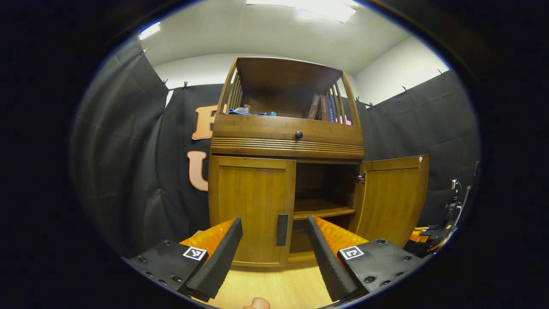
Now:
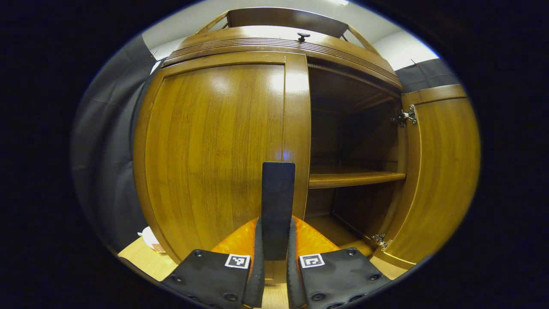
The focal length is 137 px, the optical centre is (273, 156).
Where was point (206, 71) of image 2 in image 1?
[248, 170]
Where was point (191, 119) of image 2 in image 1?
[245, 195]
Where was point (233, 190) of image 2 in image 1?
[264, 222]
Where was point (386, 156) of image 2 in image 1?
[349, 197]
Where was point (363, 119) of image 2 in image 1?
[339, 170]
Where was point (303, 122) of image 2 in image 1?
[292, 197]
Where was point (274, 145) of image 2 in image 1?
[280, 206]
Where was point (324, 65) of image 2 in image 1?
[308, 159]
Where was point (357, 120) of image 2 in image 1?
[335, 169]
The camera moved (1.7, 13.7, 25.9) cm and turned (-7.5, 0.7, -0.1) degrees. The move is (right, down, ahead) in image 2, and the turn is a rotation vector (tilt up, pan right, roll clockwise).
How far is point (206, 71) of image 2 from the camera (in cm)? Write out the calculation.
Match in image 1: (248, 170)
Lens distortion: too large to triangulate
Depth by eye: about 14.7 cm
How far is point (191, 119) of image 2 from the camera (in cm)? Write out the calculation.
Match in image 1: (245, 195)
Lens distortion: too large to triangulate
Depth by eye: about 15.1 cm
